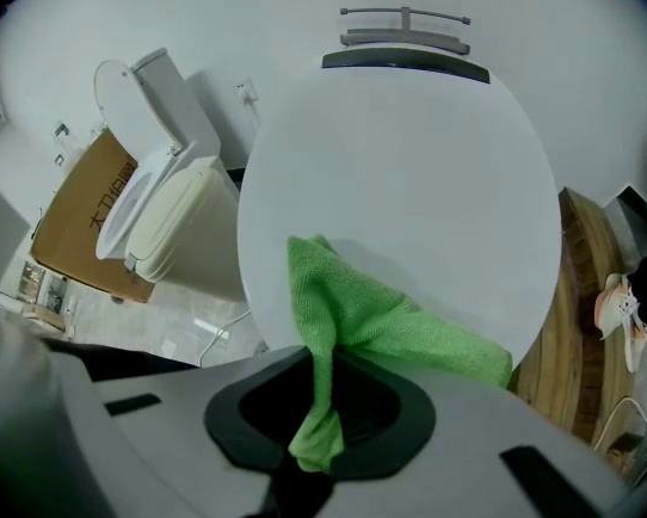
Can you see the cloth? -> Yes
Locate any lid and estimate the distance from the camera (cm). -> (x=400, y=162), 15.0 centimetres
